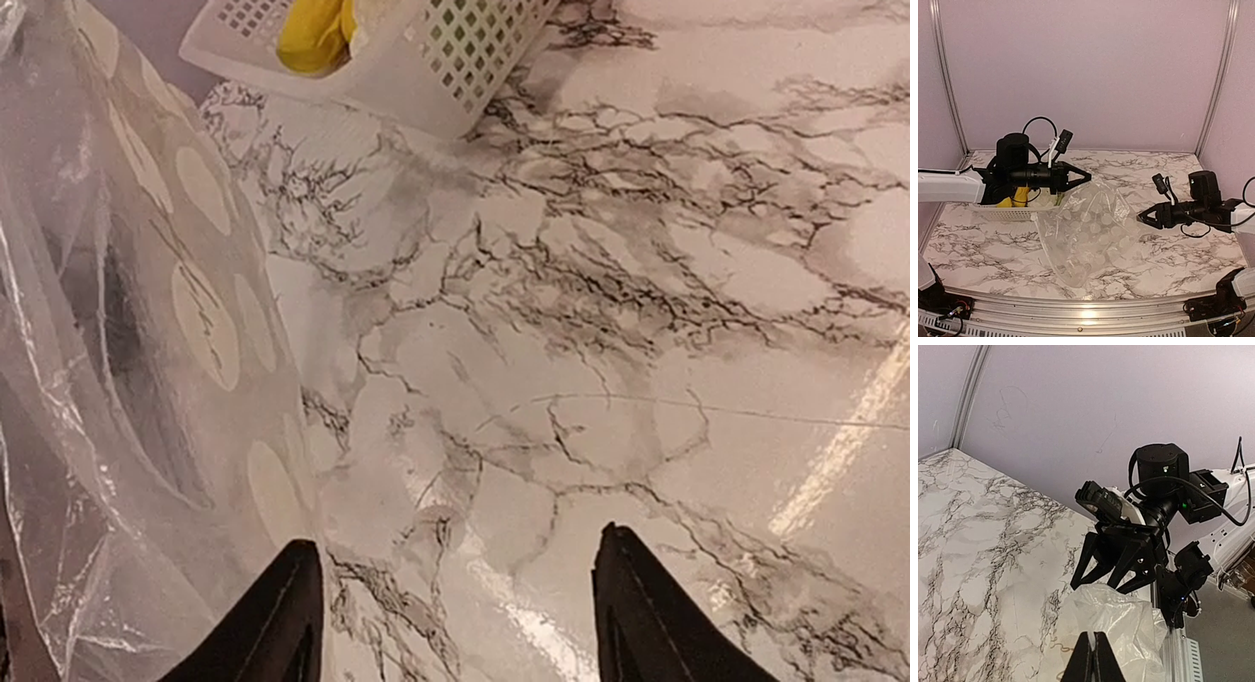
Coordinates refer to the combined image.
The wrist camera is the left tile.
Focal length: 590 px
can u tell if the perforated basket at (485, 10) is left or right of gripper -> right
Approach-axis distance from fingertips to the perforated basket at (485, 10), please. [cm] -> 25.6
